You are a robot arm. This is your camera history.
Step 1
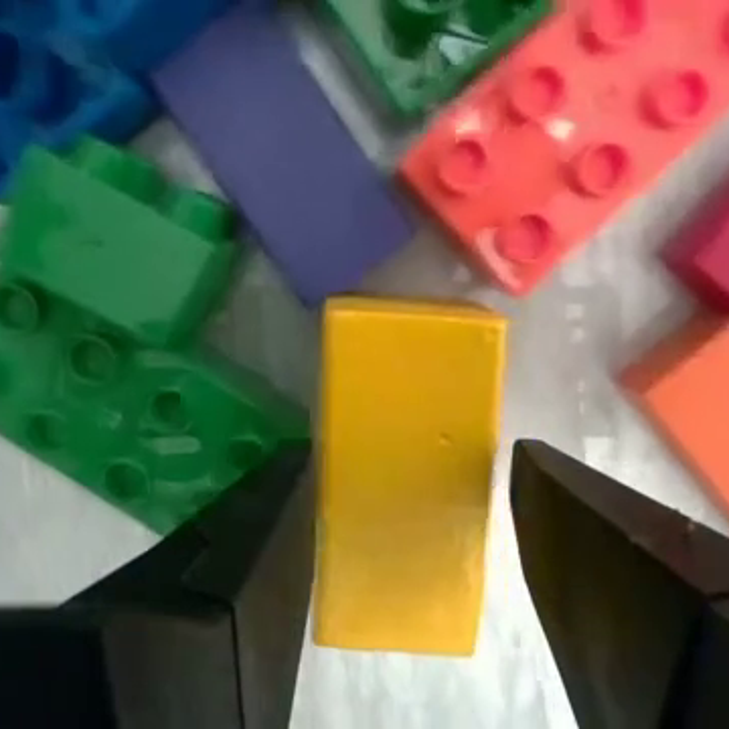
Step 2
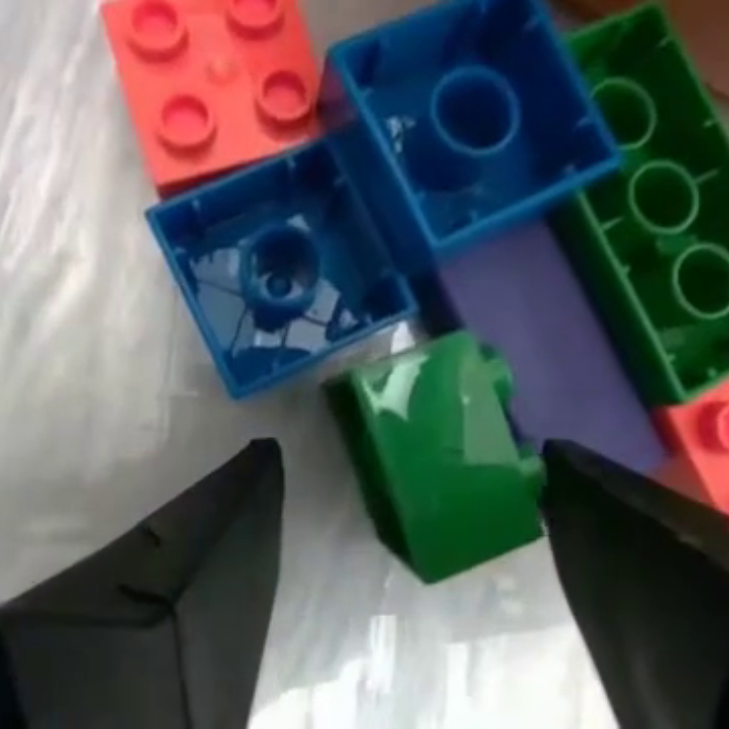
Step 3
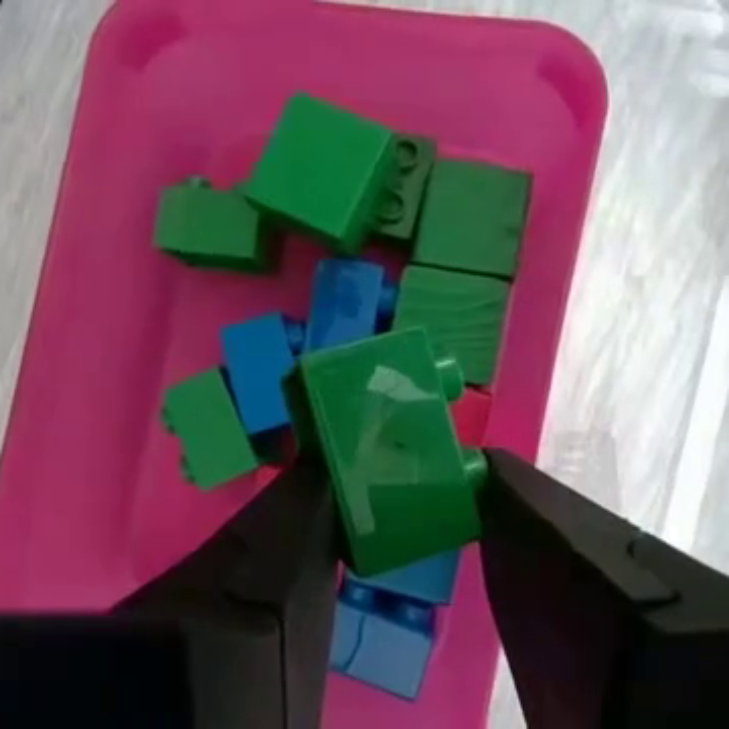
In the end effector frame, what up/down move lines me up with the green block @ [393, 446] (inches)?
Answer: Up by 0.5 inches.
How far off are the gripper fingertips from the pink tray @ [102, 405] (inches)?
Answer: Approx. 5.3 inches.
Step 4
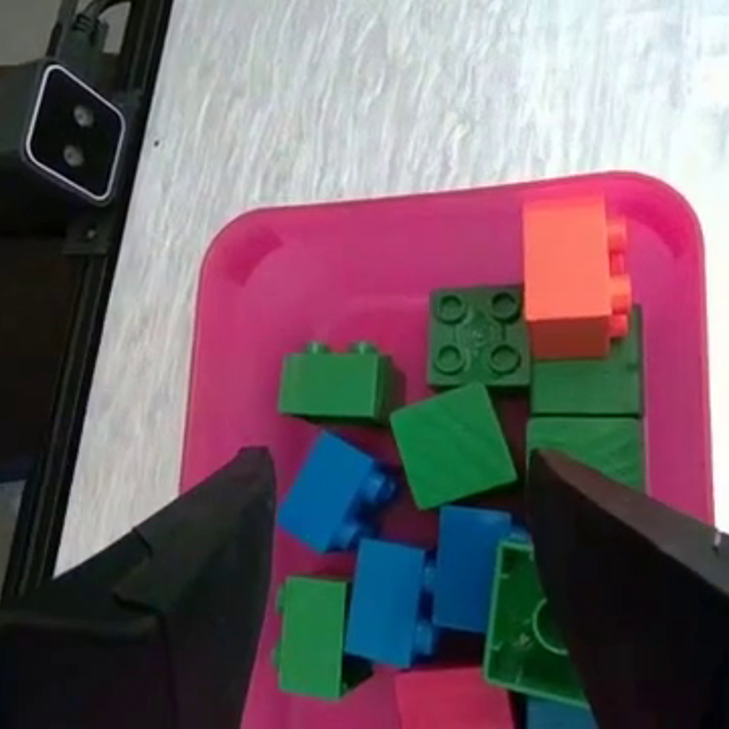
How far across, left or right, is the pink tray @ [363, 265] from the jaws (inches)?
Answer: Left by 0.1 inches.
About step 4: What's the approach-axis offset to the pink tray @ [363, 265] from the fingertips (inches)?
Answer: Approx. 5.3 inches.
